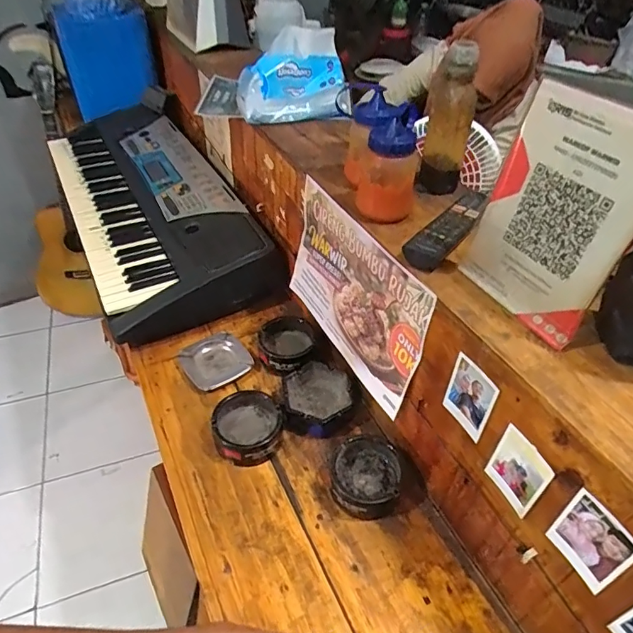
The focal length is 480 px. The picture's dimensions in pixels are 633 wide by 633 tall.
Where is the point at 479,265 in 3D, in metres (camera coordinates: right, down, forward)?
(0.184, -0.058, 0.536)

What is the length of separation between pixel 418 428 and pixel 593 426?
261 mm

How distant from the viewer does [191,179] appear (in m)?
1.108

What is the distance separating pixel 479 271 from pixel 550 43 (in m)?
1.826

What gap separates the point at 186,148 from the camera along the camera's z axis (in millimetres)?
1205

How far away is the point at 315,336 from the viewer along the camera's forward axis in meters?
0.825

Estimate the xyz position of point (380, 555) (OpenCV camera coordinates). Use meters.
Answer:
(0.082, 0.304, 0.605)

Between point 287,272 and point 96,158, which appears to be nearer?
point 287,272

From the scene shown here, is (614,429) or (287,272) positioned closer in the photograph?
(614,429)

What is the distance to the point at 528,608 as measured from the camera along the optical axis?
0.527m

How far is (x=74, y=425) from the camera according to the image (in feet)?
6.312

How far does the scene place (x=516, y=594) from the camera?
0.540 meters

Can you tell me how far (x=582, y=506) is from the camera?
1.366 feet

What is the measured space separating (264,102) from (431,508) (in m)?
0.745

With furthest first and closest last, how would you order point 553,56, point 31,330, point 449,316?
point 31,330
point 553,56
point 449,316

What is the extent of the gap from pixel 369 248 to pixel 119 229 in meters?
0.632

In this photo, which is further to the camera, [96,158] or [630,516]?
[96,158]

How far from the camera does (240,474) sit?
0.680m

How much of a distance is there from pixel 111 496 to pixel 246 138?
4.264 feet

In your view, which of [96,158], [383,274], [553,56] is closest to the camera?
[383,274]

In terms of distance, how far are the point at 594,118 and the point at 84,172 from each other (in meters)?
1.190

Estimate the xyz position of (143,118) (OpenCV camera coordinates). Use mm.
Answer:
(-459, -524, 1261)

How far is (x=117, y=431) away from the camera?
6.418 feet
